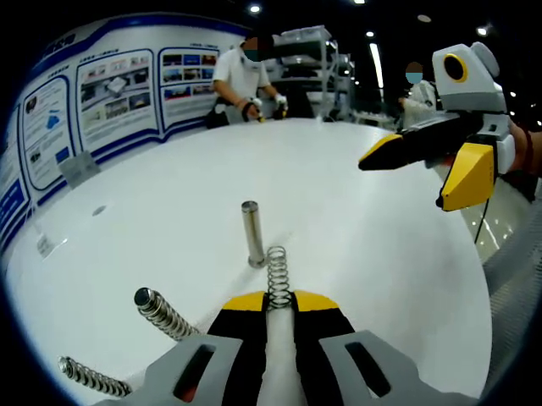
depth check: the people at column 246, row 76 beyond the point at column 191, row 128? Answer: no
Give the depth of the point at column 273, row 137 relative to the camera. Report lengths in centimetres. Answer: 64.4
How far off is the point at column 261, row 297 from whoever took this picture, in centimetres? Answer: 9.5
Tell me the distance from the viewpoint to the point at column 346, row 292. Report lengths in centimetres. Answer: 12.0
Depth reading at the point at column 202, row 165, in centimetres? Answer: 39.4
